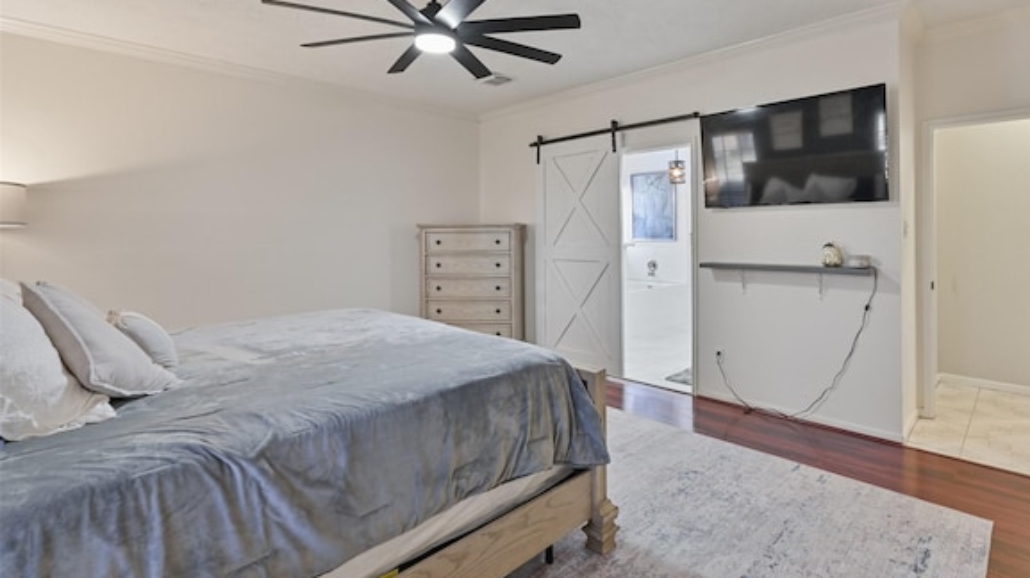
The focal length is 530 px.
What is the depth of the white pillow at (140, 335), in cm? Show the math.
Edge pixels: (111, 311), (175, 369)
True size ≈ 32.9 cm
Size in pixels = √((175 - 111)² + (369 - 311)²) = 86 px
Distance = focal length · true size / size in pixels = 530 · 32.9 / 86 = 202.8 cm
